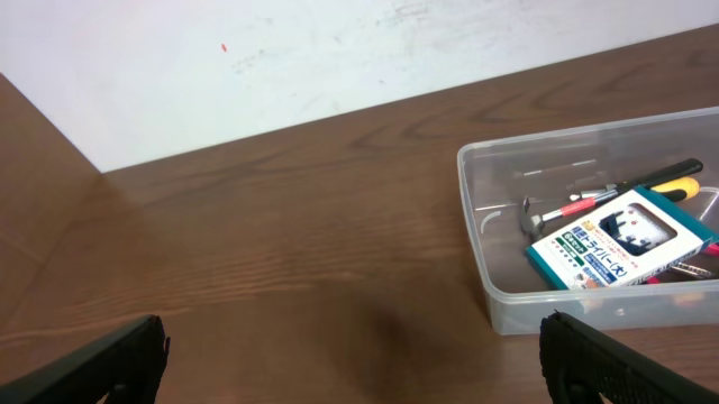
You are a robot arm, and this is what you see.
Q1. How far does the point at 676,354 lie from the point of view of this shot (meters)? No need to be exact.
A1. 0.31 meters

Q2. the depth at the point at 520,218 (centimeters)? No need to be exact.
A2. 43 centimeters

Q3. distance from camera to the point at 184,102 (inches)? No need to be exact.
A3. 25 inches

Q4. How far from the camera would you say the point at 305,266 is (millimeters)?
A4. 459 millimeters

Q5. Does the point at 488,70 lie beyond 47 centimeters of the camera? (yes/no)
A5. yes

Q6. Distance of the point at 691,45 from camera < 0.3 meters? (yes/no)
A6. no

